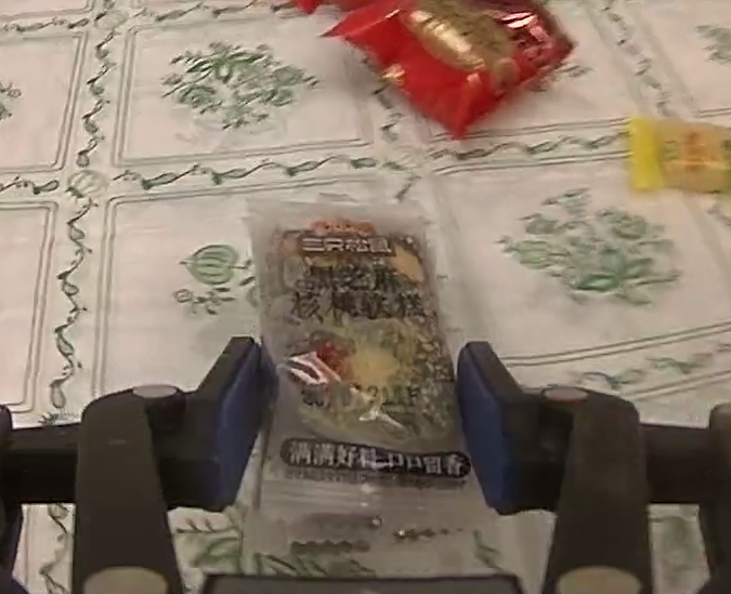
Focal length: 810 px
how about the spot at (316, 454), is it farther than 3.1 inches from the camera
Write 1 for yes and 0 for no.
1
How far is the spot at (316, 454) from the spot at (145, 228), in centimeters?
12.1 centimeters
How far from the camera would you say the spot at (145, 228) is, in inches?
9.3 inches
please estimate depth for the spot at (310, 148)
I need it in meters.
0.256 meters
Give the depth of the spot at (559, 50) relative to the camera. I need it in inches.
11.0 inches
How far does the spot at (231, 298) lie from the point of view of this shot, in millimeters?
223 millimeters
